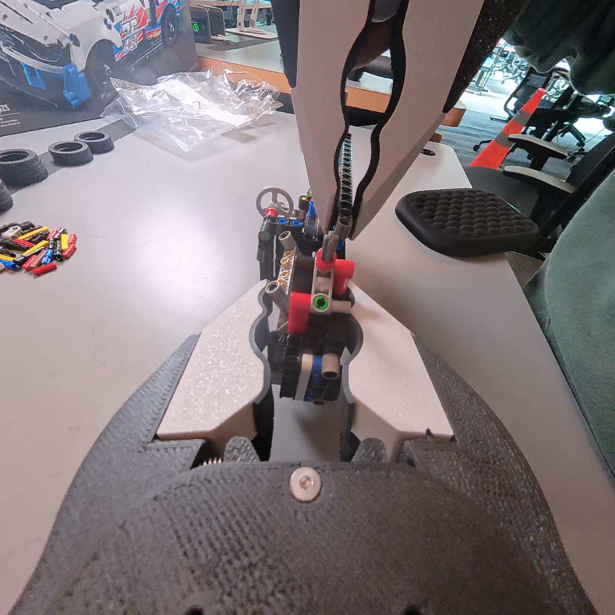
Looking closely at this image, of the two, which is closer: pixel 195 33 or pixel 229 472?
pixel 229 472

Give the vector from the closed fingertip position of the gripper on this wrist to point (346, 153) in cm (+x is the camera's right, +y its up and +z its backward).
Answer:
(2.7, 9.0, -2.3)

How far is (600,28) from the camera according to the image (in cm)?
19.1

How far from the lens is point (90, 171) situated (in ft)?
1.084

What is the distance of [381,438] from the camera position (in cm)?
6.6

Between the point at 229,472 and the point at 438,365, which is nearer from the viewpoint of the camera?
the point at 229,472

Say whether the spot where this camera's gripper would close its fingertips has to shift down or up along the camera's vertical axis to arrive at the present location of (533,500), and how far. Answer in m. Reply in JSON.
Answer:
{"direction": "down", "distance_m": 0.053}

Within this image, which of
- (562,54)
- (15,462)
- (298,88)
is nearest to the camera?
(298,88)

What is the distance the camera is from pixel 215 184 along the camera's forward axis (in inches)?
13.69

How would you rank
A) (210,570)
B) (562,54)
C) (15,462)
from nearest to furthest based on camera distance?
(210,570) → (15,462) → (562,54)

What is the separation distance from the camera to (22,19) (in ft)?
1.075

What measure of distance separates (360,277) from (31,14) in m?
0.541

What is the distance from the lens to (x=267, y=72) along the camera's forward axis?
54.1cm

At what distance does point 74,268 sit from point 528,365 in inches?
15.69

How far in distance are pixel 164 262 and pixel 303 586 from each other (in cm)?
25.9

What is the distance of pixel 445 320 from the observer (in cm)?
23.9

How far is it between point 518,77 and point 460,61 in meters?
5.964

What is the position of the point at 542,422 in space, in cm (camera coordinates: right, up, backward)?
(16.9, -8.3, -18.6)

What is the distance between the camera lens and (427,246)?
0.310 meters

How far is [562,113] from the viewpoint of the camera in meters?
2.607

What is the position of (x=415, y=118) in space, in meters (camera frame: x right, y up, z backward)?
(0.044, 0.077, -0.105)

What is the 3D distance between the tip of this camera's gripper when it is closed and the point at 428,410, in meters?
0.099

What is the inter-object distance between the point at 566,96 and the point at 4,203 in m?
4.238

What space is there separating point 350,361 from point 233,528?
5.1 cm

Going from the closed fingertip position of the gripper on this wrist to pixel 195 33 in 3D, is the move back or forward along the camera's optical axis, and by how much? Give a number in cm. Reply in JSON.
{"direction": "forward", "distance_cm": 48.8}

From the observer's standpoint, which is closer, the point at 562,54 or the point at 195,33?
the point at 562,54

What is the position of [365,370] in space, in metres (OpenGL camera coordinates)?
(0.018, -0.020, -0.080)
